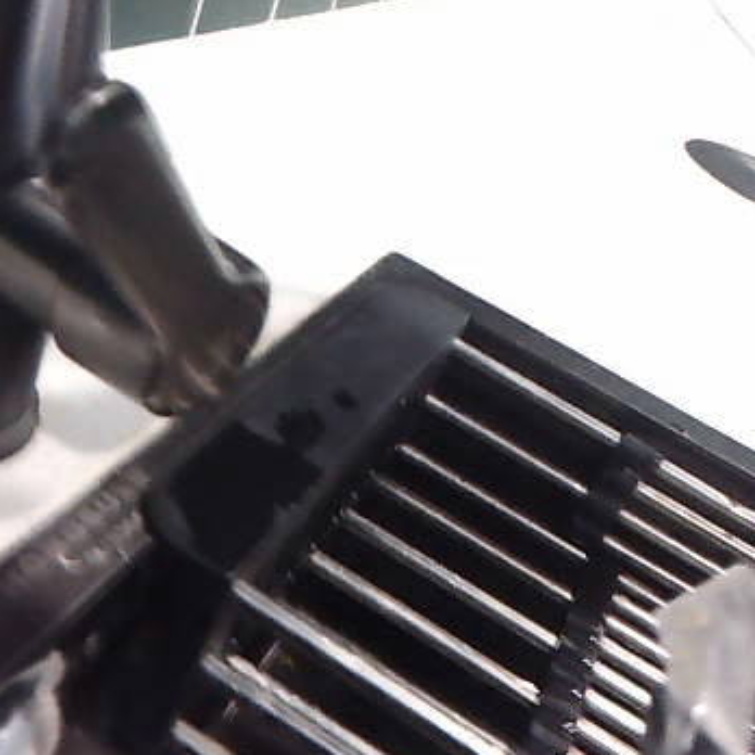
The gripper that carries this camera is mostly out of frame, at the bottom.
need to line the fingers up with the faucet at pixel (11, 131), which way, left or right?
Left.
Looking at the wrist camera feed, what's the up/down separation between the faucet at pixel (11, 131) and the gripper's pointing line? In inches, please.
Up: 0.4 in.
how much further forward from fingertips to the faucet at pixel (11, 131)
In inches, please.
Roughly 6.0 in.
